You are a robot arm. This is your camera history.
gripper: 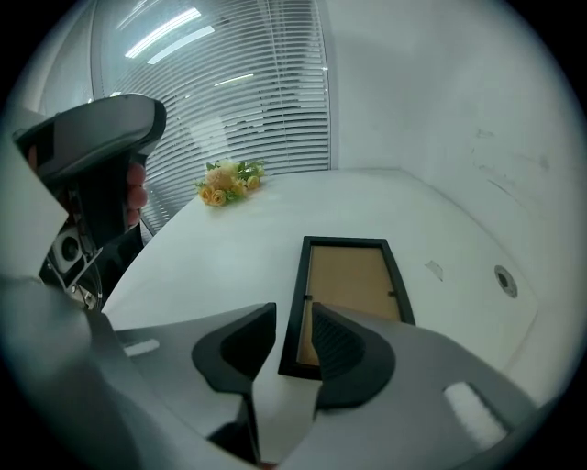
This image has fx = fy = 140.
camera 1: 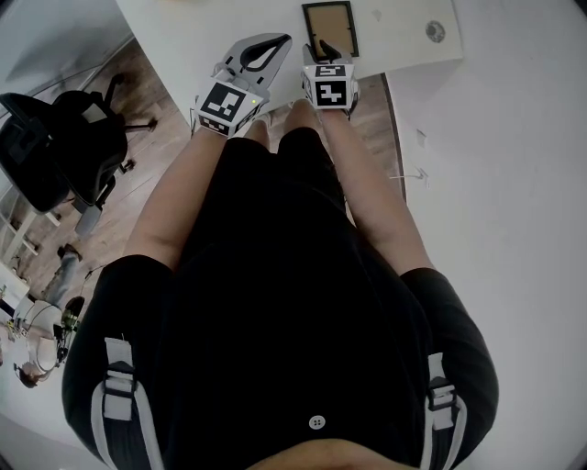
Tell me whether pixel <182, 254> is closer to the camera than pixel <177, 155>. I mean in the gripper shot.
Yes.
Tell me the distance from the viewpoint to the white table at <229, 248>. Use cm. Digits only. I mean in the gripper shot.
21.9
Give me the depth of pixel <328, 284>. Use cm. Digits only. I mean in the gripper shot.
14.4
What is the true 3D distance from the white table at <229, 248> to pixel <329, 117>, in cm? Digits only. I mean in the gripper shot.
55.9
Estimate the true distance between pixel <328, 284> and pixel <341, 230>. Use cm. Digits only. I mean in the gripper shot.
11.1
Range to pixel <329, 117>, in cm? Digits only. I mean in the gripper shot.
42.4
